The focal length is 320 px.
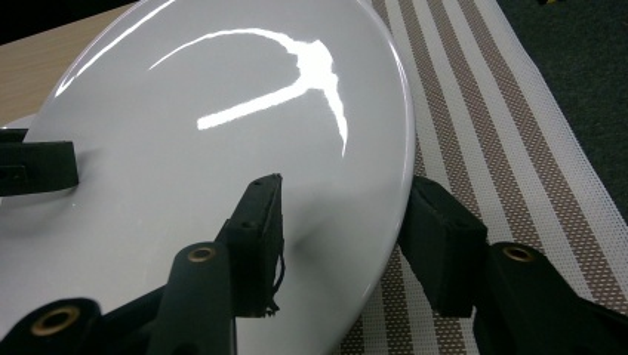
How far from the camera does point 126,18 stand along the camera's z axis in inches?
6.99

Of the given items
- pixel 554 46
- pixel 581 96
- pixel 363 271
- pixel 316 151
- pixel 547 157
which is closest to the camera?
pixel 363 271

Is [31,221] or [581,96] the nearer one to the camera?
[31,221]

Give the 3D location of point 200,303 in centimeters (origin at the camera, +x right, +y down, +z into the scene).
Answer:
(-1.9, 2.1, 5.4)

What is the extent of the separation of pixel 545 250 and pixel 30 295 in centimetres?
22.4

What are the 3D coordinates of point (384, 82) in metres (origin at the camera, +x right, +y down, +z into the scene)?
(0.021, -0.028, 0.095)

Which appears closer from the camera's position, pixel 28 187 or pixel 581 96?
pixel 28 187

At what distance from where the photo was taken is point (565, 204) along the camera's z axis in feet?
0.532

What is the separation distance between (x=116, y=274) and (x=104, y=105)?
3.87 inches

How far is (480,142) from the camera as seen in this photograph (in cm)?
19.3

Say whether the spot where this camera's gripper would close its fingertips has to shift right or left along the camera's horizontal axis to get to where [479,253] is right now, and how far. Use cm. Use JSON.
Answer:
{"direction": "right", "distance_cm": 2.6}

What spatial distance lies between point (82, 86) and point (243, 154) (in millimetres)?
116

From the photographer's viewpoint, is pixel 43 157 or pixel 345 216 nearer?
pixel 345 216

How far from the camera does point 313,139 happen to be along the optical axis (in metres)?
0.110

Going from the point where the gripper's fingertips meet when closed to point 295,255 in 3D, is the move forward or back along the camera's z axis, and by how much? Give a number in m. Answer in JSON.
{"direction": "back", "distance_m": 0.019}

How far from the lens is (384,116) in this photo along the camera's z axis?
0.092m

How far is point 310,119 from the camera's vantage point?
0.115 meters

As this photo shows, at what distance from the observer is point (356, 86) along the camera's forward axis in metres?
0.102

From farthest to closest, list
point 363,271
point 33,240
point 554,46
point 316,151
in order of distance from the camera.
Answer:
point 554,46 → point 33,240 → point 316,151 → point 363,271

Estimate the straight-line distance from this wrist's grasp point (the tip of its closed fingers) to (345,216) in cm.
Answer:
2.2

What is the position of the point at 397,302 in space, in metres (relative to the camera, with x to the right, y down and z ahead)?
(0.042, 0.062, 0.159)

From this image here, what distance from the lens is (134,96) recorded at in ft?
0.571

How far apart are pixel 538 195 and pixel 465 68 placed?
4.11 inches

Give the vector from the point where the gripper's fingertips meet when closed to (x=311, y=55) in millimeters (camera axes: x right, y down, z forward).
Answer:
(-9, -54, 12)

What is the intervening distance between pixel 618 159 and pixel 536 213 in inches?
32.60

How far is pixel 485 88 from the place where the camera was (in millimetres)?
212

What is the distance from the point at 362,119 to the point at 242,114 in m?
0.065
